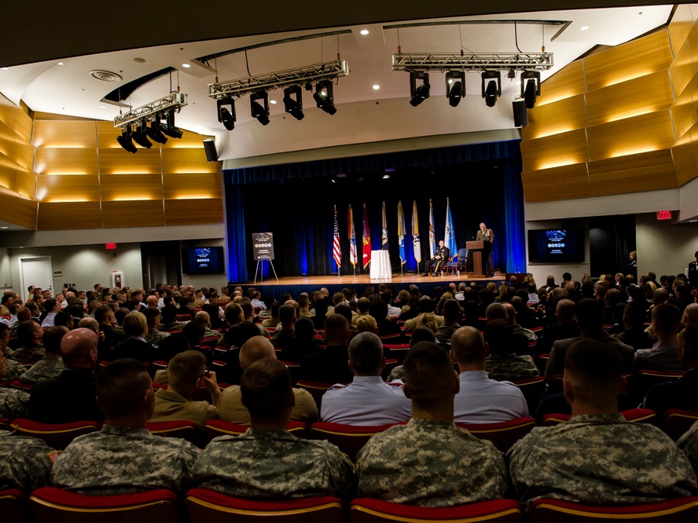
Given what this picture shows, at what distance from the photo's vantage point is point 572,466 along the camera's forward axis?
4.95 ft

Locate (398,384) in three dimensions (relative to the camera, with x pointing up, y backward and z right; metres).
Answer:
(-0.70, -2.84, 0.29)

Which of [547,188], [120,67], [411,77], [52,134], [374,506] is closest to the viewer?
[374,506]

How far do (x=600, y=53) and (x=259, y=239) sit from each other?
412 inches

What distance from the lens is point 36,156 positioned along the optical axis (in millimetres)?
14641

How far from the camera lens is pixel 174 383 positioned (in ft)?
8.61

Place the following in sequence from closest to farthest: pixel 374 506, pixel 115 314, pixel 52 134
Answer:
1. pixel 374 506
2. pixel 115 314
3. pixel 52 134

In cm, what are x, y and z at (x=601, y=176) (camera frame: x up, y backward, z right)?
(198, -1137, 587)

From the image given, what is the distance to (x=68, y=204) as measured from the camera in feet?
48.6

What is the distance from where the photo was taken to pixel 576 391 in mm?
1699

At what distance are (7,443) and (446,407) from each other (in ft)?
5.30

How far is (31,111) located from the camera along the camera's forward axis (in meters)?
14.6

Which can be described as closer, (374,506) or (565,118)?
(374,506)

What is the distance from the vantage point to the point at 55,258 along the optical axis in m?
15.7

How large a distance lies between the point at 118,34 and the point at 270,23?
3.41 feet

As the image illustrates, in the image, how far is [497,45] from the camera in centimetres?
995

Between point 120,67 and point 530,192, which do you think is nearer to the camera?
point 120,67

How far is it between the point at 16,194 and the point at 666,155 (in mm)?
15745

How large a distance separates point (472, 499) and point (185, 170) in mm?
15462

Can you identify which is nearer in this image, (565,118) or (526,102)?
(526,102)

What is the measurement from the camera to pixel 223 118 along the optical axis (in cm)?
963

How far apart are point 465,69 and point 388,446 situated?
28.0 ft

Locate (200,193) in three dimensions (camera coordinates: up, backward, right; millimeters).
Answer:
(2113, -15617, -4618)
